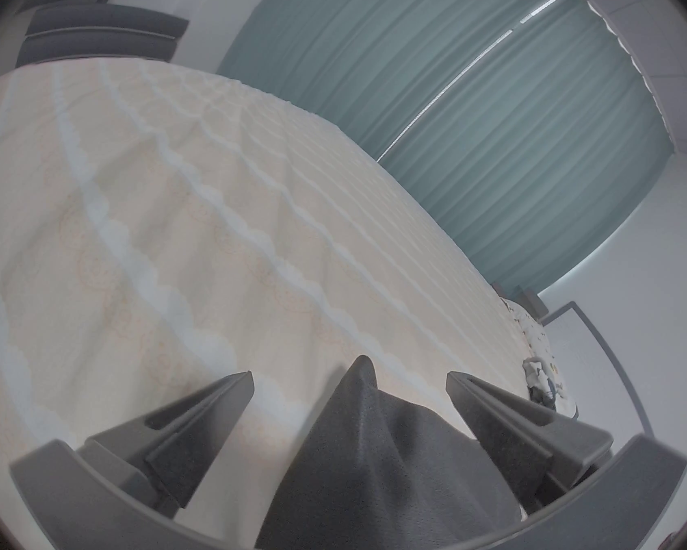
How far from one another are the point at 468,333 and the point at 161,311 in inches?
15.99

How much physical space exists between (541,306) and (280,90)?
260.3cm

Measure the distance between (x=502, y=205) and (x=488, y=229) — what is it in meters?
0.201

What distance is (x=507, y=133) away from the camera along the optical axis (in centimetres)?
96.5

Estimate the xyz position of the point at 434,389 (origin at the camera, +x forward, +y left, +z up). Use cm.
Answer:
(17.4, -8.6, -10.9)

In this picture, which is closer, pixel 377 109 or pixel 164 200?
pixel 164 200

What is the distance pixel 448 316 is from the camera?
12.10 inches

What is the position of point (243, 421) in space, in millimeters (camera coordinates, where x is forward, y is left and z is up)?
(72, 42, -61)

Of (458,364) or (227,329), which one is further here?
(458,364)

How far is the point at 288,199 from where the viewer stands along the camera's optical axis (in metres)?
0.204

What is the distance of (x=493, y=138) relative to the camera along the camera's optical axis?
3.336 feet

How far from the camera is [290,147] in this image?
12.29 inches

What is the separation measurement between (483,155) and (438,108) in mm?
419

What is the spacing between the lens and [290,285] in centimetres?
13.9

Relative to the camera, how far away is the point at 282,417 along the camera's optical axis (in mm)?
83

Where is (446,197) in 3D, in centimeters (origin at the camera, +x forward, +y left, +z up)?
(131.2, -70.8, 53.8)

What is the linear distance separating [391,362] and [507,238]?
5.515 ft

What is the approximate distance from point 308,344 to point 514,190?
1.679 meters

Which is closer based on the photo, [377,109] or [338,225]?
[338,225]

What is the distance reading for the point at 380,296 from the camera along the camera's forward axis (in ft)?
0.687

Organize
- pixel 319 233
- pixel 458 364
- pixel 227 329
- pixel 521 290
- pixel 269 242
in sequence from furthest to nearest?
pixel 521 290, pixel 458 364, pixel 319 233, pixel 269 242, pixel 227 329

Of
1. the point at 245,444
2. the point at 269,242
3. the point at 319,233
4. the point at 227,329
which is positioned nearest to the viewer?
the point at 245,444

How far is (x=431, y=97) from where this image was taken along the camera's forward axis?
3.318 feet
